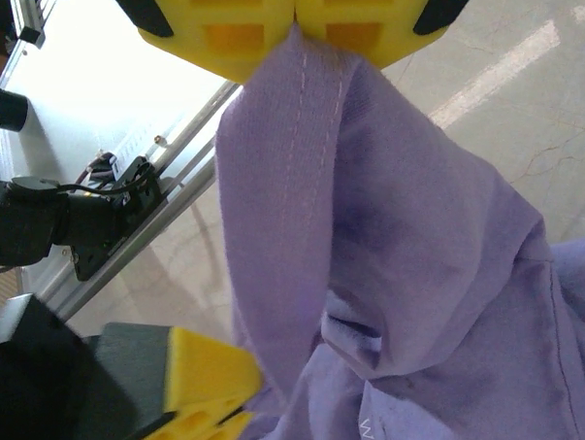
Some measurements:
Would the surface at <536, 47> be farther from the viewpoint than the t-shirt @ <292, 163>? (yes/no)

Yes

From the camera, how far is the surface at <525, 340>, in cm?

16.4 centimetres

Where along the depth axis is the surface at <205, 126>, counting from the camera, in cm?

40.3 centimetres

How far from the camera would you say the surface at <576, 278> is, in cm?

18.0 centimetres

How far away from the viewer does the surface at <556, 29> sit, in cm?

22.0 centimetres

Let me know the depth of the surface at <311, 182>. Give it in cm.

6.7 centimetres

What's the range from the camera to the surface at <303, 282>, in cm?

7.9 centimetres

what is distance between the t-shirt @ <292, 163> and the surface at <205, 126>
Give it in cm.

35.9 centimetres

